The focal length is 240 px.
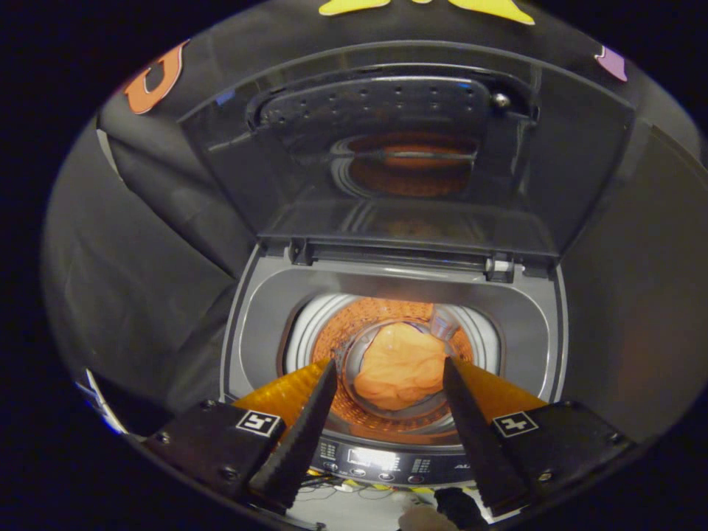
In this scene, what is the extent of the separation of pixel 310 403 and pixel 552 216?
21.5 centimetres

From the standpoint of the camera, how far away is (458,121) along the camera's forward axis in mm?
103

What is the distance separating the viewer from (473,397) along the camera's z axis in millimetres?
87

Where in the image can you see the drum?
(337, 332)

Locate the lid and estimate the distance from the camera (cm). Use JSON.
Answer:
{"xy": [403, 155], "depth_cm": 13.8}

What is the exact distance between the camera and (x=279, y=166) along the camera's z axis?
0.173m

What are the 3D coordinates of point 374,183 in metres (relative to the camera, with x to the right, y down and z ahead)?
(0.013, -0.071, 0.168)

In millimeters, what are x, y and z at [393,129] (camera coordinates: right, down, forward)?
(20, -97, 123)

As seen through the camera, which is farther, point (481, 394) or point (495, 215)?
point (495, 215)

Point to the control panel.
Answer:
(389, 461)

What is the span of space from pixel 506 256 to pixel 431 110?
0.158 meters

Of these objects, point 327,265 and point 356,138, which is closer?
point 356,138

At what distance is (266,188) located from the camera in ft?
0.651

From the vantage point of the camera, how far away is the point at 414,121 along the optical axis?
0.370ft

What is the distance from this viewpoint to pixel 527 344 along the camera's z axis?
0.560ft

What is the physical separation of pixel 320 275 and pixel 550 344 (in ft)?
0.828

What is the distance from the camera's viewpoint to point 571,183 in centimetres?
10.0

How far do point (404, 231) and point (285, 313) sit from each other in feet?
0.649

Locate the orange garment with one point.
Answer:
[396,369]

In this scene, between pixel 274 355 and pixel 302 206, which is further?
pixel 274 355

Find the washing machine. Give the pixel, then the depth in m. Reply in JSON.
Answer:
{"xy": [543, 332], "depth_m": 0.155}

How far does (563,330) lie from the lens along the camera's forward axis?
0.454 ft
